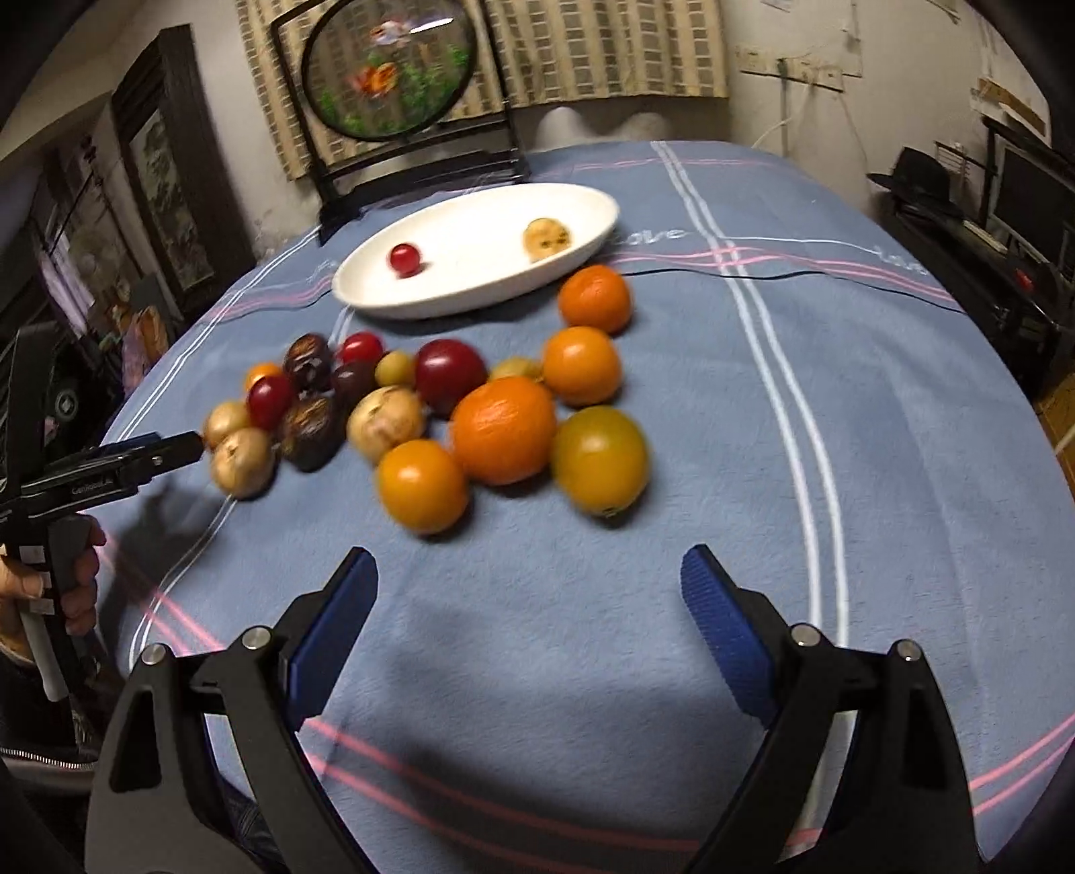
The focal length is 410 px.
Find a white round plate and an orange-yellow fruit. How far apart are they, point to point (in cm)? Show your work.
White round plate: at (468, 238), depth ≈ 38.1 cm
Orange-yellow fruit: at (502, 432), depth ≈ 15.5 cm
Difference across the image ≈ 20.8 cm
Depth difference = 38.1 - 15.5 = 22.6 cm
Distance = √(difference across the image² + depth difference²) = √(20.8² + 22.6²) = 30.7 cm
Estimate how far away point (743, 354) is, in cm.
20.4
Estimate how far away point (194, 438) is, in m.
0.186
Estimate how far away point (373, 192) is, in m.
0.573
